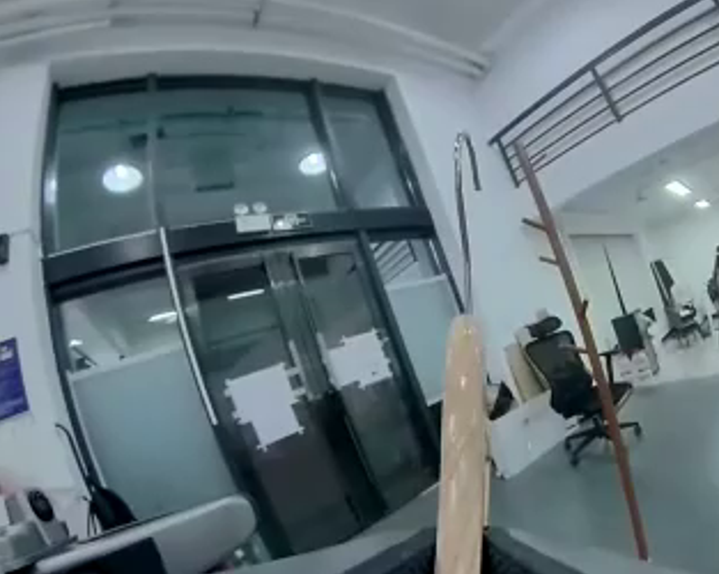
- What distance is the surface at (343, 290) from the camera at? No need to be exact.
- The surface at (343, 290) is at a depth of 3.3 meters.
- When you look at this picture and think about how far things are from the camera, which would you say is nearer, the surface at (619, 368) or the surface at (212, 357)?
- Between the surface at (619, 368) and the surface at (212, 357), the one closer to the camera is the surface at (212, 357).
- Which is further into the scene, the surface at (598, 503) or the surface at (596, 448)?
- Between the surface at (598, 503) and the surface at (596, 448), the one lying at greater depth is the surface at (596, 448).
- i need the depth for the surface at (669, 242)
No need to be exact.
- The range from the camera to the surface at (669, 242) is 5.3 meters.
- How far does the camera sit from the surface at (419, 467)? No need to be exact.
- The surface at (419, 467) sits 3.0 meters from the camera.
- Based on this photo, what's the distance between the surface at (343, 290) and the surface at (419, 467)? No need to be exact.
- The 3D distance between the surface at (343, 290) and the surface at (419, 467) comes to 1.8 meters.
